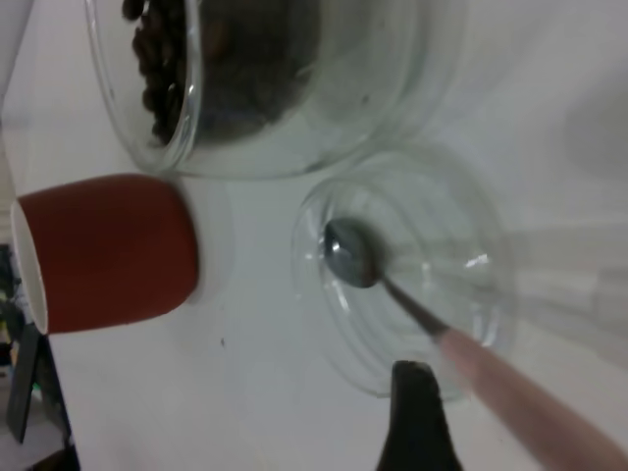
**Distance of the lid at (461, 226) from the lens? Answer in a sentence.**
The lid at (461, 226) is at a depth of 0.187m.

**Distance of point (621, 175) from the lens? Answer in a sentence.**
Point (621, 175) is at a depth of 0.143m.

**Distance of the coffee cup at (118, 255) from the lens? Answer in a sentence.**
The coffee cup at (118, 255) is at a depth of 0.329m.

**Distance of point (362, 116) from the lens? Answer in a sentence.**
Point (362, 116) is at a depth of 0.212m.

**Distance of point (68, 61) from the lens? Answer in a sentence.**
Point (68, 61) is at a depth of 0.520m.

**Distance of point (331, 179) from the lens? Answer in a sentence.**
Point (331, 179) is at a depth of 0.239m.

